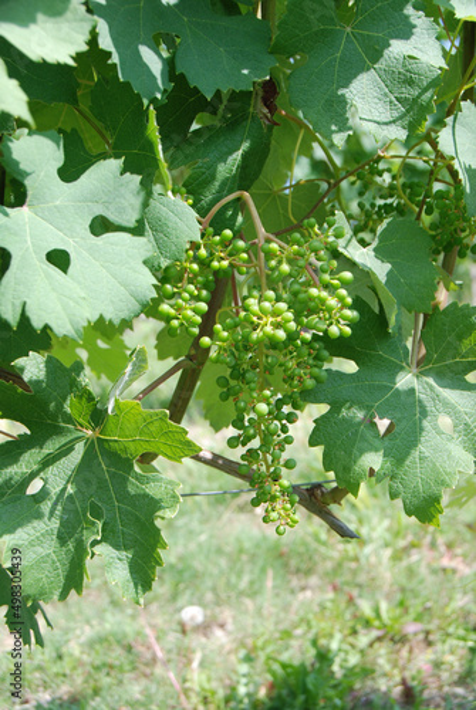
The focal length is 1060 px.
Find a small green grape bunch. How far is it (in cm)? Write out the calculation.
Pixel: (198, 280)
Edges: (168, 332), (230, 232)
Span in the image = √((230 - 168)² + (332 - 232)²) = 118 px
Real span ≈ 5.5 cm
Depth = focal length · real span / span in the image = 1060 · 5.5 / 118 = 49.4 cm
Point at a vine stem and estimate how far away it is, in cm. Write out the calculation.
Pixel: (303, 493)
Edges: (198, 453), (357, 536)
Span in the image = √((357 - 198)² + (536 - 453)²) = 179 px
Real span ≈ 9.7 cm
Depth = focal length · real span / span in the image = 1060 · 9.7 / 179 = 57.4 cm
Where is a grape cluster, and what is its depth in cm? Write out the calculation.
Pixel: (264, 340)
Edges: (262, 243), (279, 533)
Span in the image = √((279 - 262)² + (533 - 243)²) = 290 px
Real span ≈ 13.6 cm
Depth = focal length · real span / span in the image = 1060 · 13.6 / 290 = 49.7 cm
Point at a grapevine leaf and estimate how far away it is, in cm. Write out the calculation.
Pixel: (223, 161)
Edges: (198, 212), (249, 97)
Span in the image = √((249 - 198)² + (212 - 97)²) = 126 px
Real span ≈ 6.2 cm
Depth = focal length · real span / span in the image = 1060 · 6.2 / 126 = 52.2 cm
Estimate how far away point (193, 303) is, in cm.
49.3
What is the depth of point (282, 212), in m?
0.632
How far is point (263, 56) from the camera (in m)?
0.490
